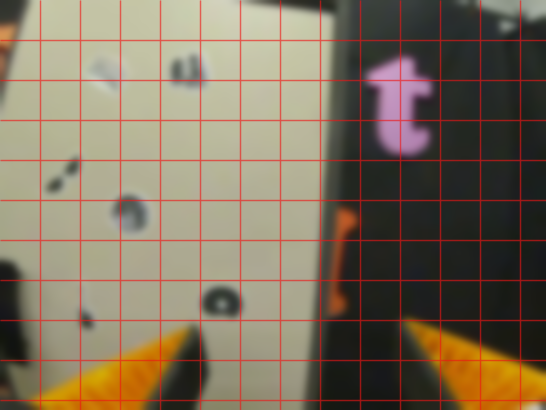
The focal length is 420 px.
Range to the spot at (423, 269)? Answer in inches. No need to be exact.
49
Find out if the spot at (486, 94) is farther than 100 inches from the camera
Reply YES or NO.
NO
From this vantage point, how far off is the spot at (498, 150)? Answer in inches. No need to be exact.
42
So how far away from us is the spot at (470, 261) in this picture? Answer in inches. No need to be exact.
44
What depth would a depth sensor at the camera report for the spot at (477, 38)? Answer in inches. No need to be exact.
45
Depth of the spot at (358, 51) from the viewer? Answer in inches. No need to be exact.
45
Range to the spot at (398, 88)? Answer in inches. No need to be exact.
45
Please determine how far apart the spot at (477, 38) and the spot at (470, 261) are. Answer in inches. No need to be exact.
33
